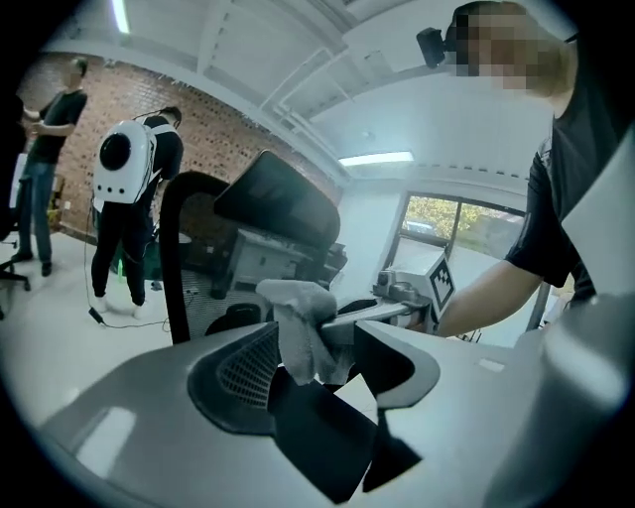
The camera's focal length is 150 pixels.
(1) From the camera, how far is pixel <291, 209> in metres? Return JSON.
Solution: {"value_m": 0.36}
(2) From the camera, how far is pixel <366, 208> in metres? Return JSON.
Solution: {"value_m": 2.86}
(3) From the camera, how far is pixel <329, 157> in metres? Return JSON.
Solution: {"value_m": 2.73}
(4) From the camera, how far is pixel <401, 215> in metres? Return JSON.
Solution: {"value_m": 2.58}
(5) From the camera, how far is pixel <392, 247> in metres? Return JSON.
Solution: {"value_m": 2.61}
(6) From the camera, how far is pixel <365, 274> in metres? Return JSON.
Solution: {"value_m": 2.60}
